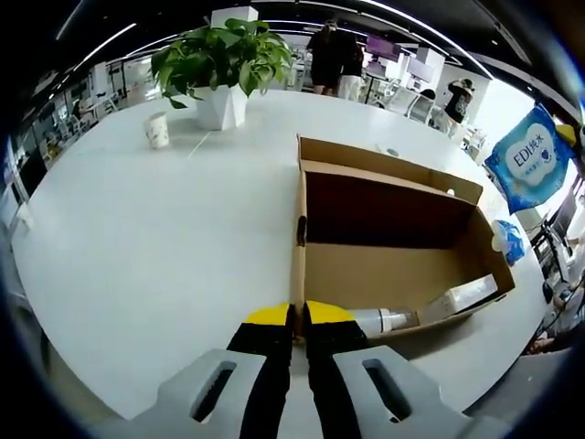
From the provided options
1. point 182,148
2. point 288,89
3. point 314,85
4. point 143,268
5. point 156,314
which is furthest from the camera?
point 288,89

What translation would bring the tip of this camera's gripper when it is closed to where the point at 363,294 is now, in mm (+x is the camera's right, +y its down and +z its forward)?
(75, 37, 73)

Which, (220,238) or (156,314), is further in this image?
(220,238)

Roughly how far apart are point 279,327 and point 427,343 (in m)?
0.210

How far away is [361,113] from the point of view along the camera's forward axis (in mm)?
705

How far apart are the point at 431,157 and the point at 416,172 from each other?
29.3 centimetres

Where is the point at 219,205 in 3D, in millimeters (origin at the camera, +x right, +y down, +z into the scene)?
(-118, -18, 271)

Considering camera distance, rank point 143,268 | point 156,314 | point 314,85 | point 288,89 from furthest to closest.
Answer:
point 288,89, point 314,85, point 143,268, point 156,314

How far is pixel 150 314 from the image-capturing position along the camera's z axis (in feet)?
0.490

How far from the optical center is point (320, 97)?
82.2 centimetres

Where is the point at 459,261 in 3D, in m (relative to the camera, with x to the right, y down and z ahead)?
(0.276, 0.075, 0.240)

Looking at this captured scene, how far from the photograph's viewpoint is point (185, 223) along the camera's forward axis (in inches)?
9.48

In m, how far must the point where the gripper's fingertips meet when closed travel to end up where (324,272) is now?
0.096

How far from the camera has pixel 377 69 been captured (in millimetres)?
2385

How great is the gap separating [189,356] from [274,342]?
0.147m

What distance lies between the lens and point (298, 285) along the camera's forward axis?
0.115 meters

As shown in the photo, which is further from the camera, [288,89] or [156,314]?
[288,89]

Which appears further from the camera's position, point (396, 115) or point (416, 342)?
point (396, 115)

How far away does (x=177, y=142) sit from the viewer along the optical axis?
396 millimetres

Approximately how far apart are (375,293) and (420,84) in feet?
14.148

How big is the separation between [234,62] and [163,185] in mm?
295

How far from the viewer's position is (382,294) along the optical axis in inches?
7.84

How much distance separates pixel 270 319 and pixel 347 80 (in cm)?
298.3

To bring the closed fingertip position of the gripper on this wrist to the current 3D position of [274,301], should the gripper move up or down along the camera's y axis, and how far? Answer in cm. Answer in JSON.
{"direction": "down", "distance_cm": 3.9}

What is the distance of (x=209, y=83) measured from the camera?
0.314 metres

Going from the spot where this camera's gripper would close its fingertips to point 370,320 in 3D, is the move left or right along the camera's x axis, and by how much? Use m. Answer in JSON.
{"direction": "right", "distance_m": 0.070}

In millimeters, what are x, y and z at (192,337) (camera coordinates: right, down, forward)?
(-110, 124, 147)
